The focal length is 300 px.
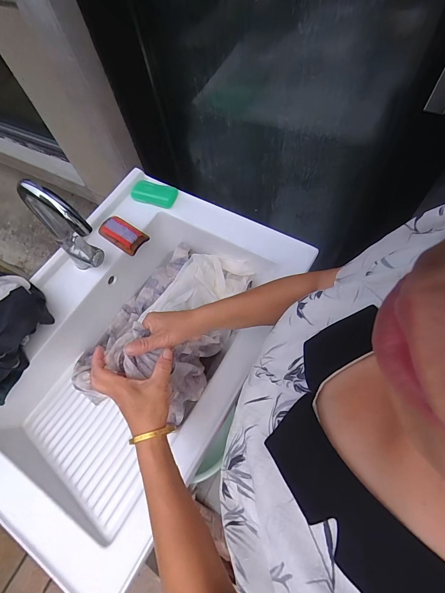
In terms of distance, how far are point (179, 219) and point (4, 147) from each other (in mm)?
1104

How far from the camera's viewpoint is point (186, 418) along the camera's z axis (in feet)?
1.82

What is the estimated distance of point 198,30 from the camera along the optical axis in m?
0.65

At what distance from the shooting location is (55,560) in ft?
1.51

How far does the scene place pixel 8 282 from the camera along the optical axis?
60.2cm

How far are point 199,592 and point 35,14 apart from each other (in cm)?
93.1

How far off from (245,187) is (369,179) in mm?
320

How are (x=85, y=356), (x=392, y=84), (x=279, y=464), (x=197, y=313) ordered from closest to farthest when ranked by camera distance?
(x=279, y=464), (x=197, y=313), (x=85, y=356), (x=392, y=84)

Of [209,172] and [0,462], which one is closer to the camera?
[0,462]

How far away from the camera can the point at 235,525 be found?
0.27 metres

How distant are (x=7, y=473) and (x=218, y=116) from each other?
80.9cm

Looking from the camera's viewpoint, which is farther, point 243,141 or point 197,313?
point 243,141

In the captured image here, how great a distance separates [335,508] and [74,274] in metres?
0.66

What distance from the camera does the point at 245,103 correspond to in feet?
3.51

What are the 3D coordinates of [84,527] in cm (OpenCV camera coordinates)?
(-22.0, 36.7, 48.2)

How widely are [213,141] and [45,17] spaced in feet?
1.25

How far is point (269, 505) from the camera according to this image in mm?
226

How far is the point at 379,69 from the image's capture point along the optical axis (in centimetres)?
74.5

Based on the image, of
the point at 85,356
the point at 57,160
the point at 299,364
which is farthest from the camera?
the point at 57,160

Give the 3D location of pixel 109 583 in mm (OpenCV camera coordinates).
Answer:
(-165, 418, 442)

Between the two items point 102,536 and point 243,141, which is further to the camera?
point 243,141

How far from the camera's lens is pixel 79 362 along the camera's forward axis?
0.66 meters

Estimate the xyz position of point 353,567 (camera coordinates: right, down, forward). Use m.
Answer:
(0.072, 0.149, 0.167)
